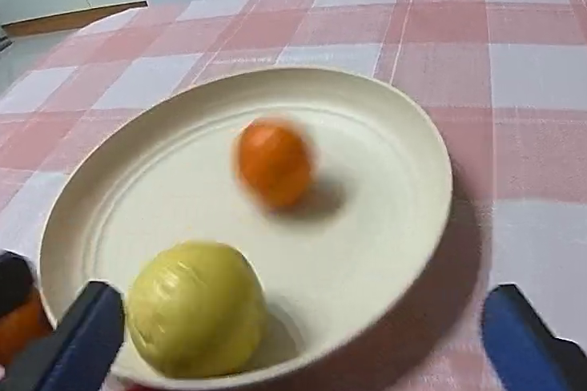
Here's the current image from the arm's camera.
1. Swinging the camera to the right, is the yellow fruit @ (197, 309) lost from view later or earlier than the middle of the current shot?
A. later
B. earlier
B.
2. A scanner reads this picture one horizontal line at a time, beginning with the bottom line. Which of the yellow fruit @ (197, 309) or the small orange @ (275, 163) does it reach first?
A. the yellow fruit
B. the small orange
A.
